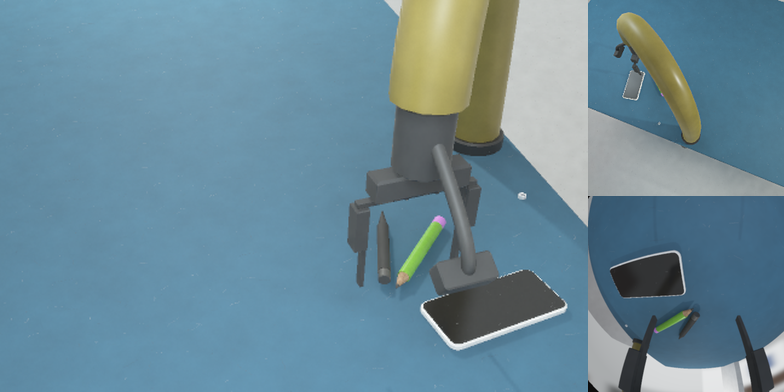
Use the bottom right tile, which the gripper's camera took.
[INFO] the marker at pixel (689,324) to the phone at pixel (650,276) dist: 5 in
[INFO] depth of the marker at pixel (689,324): 7 in
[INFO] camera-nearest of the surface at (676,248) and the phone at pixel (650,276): The surface at (676,248)
